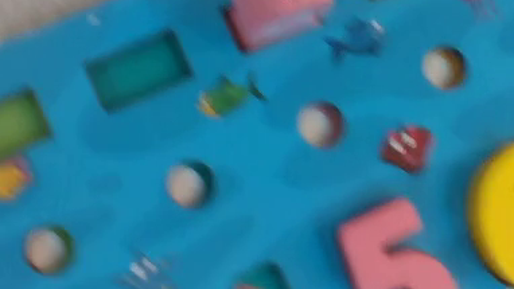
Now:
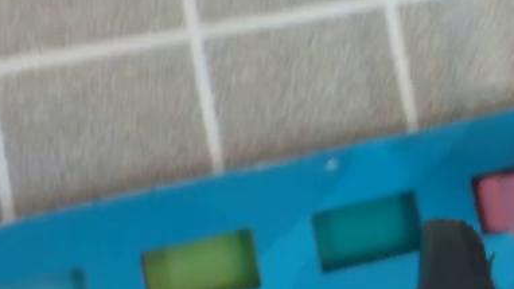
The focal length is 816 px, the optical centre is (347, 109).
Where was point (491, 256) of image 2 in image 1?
[253, 70]
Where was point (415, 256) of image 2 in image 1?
[187, 84]
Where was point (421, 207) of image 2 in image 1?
[182, 41]
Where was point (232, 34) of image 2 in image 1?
out of view
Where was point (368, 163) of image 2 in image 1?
[125, 12]
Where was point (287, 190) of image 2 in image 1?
[57, 48]
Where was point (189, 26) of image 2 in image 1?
out of view
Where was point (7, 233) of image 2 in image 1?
out of view
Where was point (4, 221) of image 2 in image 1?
out of view
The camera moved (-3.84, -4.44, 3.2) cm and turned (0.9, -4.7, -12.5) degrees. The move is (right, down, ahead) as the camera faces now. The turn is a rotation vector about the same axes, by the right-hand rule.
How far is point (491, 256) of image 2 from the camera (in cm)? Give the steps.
In image 1: (253, 70)
Lens distortion: small
With the camera's turn undone = (253, 70) rotated by (-0.9, 4.7, 12.5) degrees = (329, 71)
Disparity in y = 71 - 256 = -185 px
Pixels from centre = 71 - 109 = -38 px
Depth = (focal length * move down - pixels from centre * move ahead) / disparity = (816 * (-4.44) - (-38) * 3.2) / (-185) = (-3623.04 - (-121.6)) / (-185) = -3501.44 / (-185) = 18.9 cm
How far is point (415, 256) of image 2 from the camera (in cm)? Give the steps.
In image 1: (187, 84)
Lens distortion: small
With the camera's turn undone = (187, 84) rotated by (-0.9, 4.7, 12.5) degrees = (263, 71)
Disparity in y = 71 - 256 = -185 px
Pixels from centre = 71 - 109 = -38 px
Depth = (focal length * move down - pixels from centre * move ahead) / disparity = (816 * (-4.44) - (-38) * 3.2) / (-185) = (-3623.04 - (-121.6)) / (-185) = -3501.44 / (-185) = 18.9 cm
